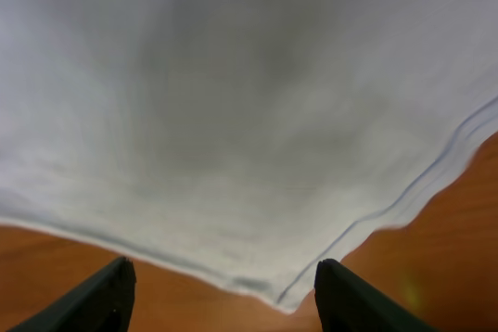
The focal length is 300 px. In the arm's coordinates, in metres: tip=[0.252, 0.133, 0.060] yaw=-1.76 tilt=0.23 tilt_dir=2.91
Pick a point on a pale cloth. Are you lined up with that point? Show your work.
Pale cloth: pixel (205, 134)
Where the gripper would land: (226, 148)
Gap right in the picture: about -0.010 m
Gap up in the picture: about 0.008 m
Picture right, in the arm's axes = (cos(yaw), sin(yaw)) = (cos(-1.76), sin(-1.76)) = (-0.188, -0.982)
Picture up, in the arm's axes = (-sin(yaw), cos(yaw)) = (0.982, -0.188)
Move = gap right * picture right + gap up * picture up = -0.010 * (-0.188, -0.982) + 0.008 * (0.982, -0.188) = (0.010, 0.008) m
Goal = tip + move = (0.252, 0.133) + (0.010, 0.008) = (0.262, 0.141) m
Distance to move = sqrt(0.010^2 + 0.008^2) = 0.013 m
Lined up (within 0.02 m)? 0.013 < 0.02, so yes
